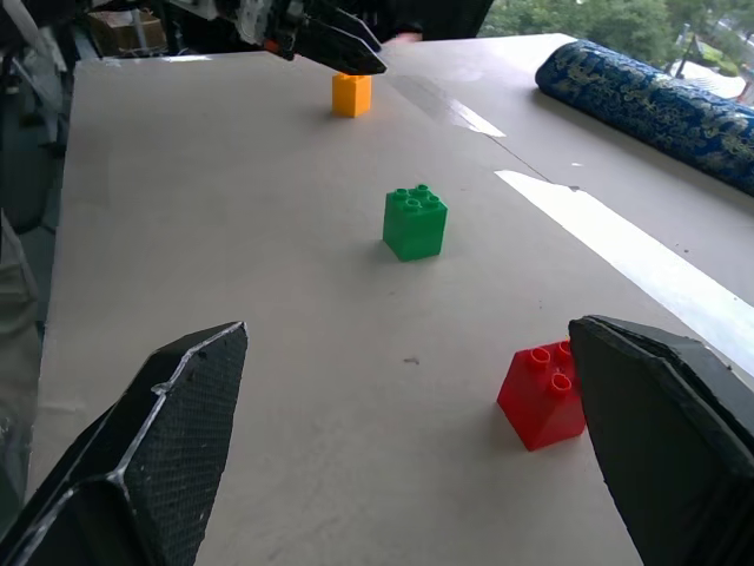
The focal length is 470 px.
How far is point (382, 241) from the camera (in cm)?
32.5
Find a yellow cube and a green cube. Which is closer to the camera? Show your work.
Yellow cube: at (351, 91), depth ≈ 47.5 cm
Green cube: at (415, 212), depth ≈ 28.9 cm
Comparison: 28.9 < 47.5
Closer to the camera: green cube
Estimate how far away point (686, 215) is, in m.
0.39
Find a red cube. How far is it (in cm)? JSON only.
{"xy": [540, 392], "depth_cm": 19.3}
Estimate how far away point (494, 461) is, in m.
0.21
